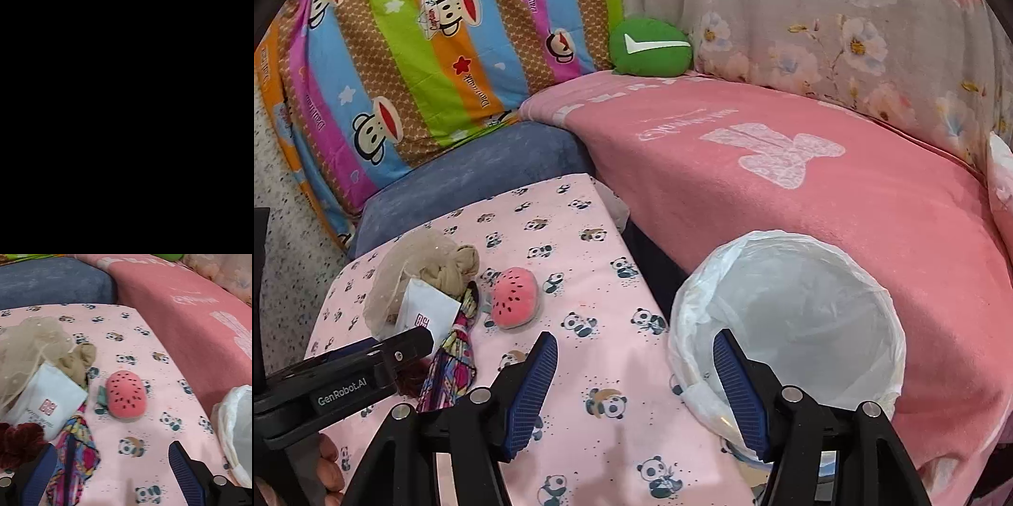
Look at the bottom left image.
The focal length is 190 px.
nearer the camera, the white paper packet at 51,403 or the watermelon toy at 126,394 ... the white paper packet
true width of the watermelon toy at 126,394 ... 5.5 centimetres
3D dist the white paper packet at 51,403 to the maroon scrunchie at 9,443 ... 6.5 centimetres
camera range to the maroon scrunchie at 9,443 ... 16.3 centimetres
